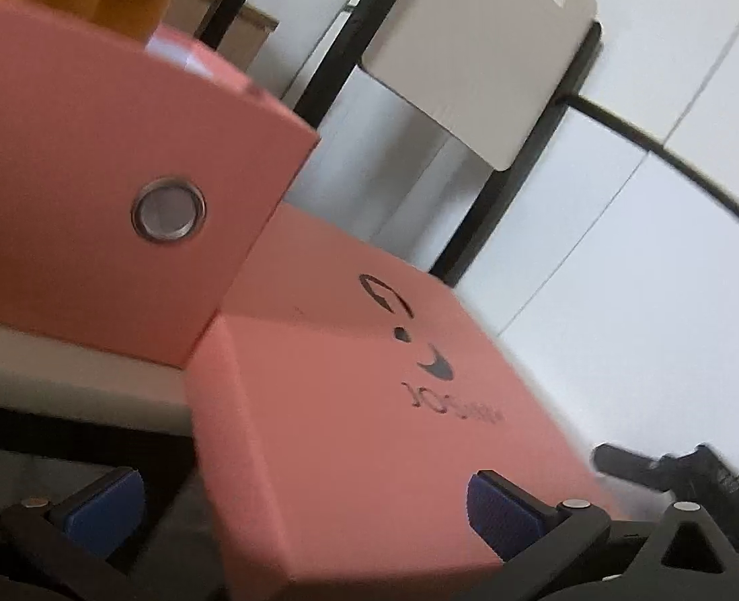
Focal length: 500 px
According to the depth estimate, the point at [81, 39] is 0.119m from the camera.
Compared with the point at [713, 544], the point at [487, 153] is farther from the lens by 0.596m.
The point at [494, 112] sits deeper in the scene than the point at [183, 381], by 0.434m.
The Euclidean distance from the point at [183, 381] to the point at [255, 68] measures 1.326m.
